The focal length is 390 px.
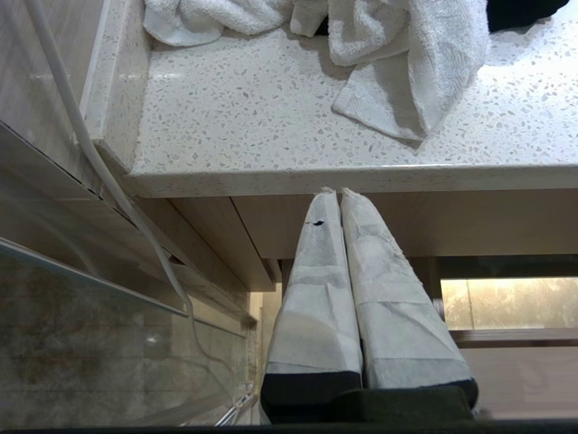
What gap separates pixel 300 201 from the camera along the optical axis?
14.03 inches

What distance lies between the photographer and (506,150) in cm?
24.1

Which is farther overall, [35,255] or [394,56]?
[394,56]

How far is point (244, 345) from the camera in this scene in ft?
2.934

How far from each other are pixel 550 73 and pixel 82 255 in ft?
1.149

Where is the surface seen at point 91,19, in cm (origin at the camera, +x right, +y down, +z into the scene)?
(-11.7, -11.7, 23.1)

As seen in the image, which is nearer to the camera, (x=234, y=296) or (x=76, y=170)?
(x=76, y=170)

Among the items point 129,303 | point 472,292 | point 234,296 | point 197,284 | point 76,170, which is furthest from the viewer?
point 472,292

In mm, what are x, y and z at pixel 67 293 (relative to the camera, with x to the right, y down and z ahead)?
(-147, 51, 256)

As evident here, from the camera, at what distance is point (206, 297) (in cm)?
56.4

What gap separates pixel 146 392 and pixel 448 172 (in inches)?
13.25

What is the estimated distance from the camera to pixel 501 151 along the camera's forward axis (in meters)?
0.241

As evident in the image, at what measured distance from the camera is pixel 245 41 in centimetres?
28.1

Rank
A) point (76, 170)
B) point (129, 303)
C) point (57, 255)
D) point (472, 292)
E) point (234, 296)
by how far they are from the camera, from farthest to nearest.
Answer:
point (472, 292)
point (234, 296)
point (129, 303)
point (57, 255)
point (76, 170)

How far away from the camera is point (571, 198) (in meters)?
0.349

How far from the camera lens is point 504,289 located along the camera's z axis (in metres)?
0.764

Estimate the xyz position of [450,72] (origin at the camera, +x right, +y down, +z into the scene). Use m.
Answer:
(0.094, -0.085, 0.224)

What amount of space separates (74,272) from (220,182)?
0.114m

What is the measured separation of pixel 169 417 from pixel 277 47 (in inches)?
15.43

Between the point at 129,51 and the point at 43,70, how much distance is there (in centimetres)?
7.3

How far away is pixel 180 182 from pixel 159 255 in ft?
0.270

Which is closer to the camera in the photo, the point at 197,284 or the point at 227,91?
the point at 227,91

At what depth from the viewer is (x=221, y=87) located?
267 mm
